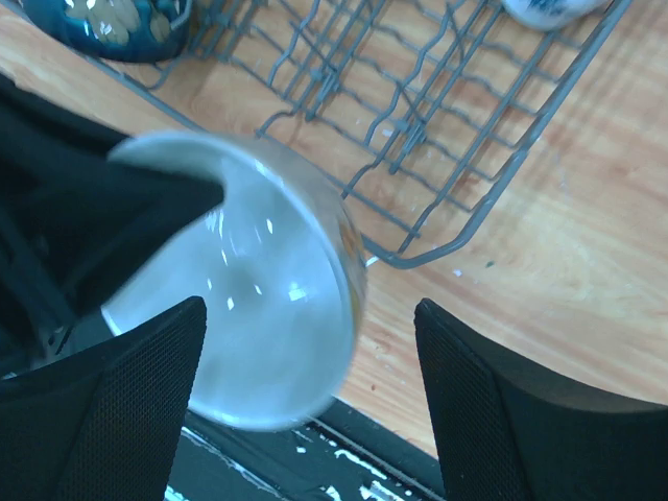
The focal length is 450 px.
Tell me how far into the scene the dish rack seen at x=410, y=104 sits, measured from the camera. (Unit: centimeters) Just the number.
35.6
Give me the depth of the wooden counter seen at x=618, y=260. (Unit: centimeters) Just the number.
33.1
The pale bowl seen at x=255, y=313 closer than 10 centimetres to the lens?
no
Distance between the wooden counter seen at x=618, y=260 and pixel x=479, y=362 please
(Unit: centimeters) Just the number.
30.1
